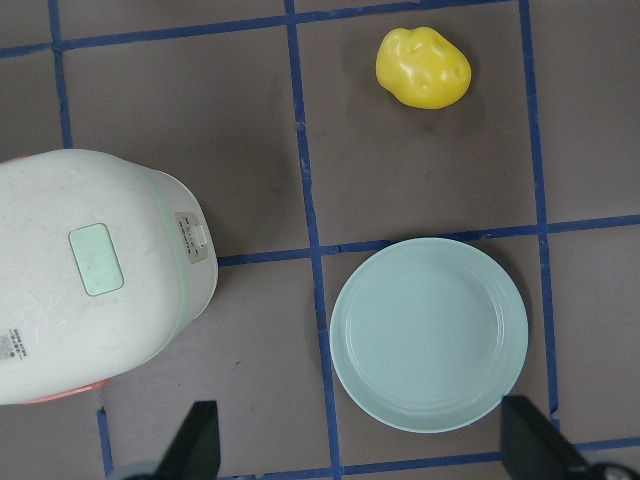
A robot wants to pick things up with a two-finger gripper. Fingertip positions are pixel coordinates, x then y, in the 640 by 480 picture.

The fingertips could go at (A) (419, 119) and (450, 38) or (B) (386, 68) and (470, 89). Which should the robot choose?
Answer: A

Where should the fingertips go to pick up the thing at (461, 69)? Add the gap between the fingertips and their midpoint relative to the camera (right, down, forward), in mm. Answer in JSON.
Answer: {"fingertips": [[392, 108], [446, 36]], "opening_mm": 88, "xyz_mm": [93, -163, 460]}

